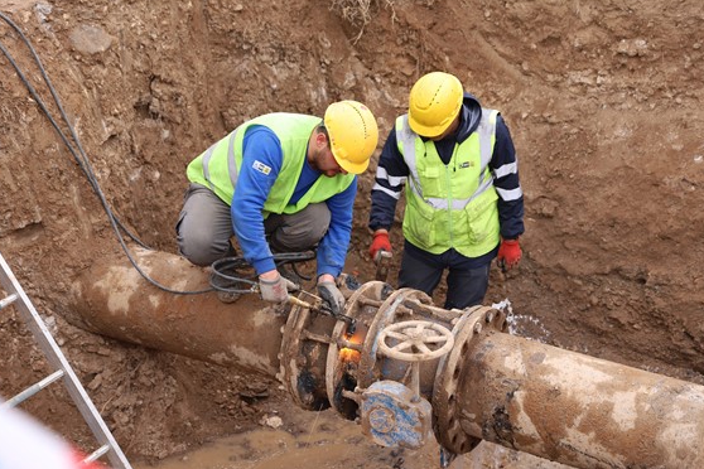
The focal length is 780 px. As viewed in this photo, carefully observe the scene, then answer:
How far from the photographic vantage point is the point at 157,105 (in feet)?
16.1

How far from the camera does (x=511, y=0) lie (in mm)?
5534

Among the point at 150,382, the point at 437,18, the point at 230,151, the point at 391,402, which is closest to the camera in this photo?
the point at 391,402

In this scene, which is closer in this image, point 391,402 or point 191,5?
point 391,402

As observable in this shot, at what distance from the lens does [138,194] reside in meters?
4.83

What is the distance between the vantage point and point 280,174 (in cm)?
379

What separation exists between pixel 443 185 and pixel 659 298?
196 centimetres

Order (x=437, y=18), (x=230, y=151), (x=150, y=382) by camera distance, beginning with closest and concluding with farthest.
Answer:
(x=230, y=151) → (x=150, y=382) → (x=437, y=18)

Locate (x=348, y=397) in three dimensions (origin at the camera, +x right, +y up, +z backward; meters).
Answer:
(-0.01, -0.74, -3.50)

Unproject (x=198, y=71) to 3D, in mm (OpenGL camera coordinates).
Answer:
(-1034, 1102, -5277)

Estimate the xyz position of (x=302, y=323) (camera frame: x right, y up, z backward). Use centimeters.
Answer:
(-23, -41, -357)

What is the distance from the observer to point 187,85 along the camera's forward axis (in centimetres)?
515

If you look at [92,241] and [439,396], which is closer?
[439,396]

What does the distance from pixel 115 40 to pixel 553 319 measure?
11.9 ft

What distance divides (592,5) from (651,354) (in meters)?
2.52

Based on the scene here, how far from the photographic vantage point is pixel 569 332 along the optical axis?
5.84 meters

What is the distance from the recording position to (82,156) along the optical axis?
14.1 ft

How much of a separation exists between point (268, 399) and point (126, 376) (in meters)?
1.09

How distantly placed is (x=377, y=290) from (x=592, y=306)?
260 cm

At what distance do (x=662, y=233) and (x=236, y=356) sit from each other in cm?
311

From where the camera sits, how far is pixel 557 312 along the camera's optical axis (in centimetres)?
583

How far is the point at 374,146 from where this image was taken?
3.70 meters

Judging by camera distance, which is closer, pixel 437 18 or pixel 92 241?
pixel 92 241
